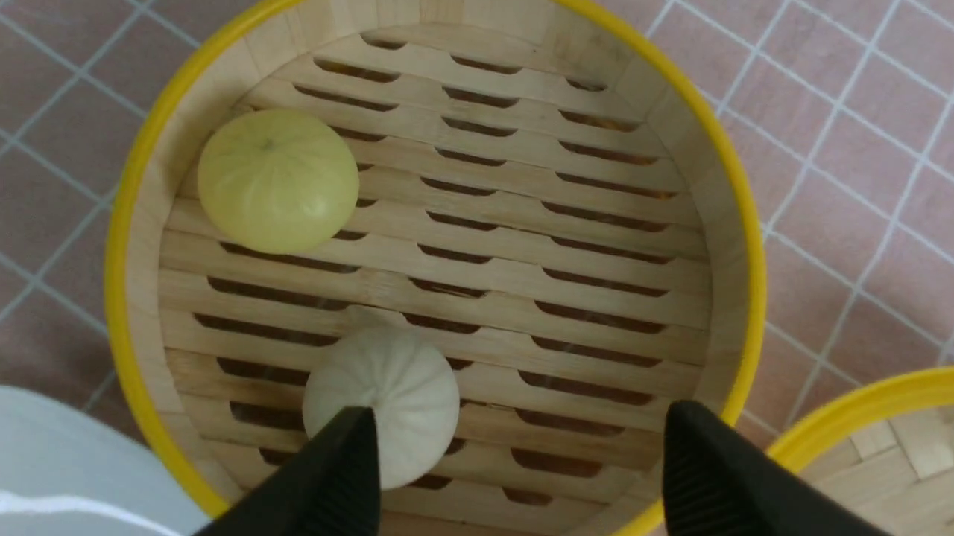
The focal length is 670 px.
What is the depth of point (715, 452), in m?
0.095
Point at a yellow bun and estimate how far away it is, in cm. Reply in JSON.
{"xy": [276, 162], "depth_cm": 23.2}
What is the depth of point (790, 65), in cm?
34.4
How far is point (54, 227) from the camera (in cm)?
28.4
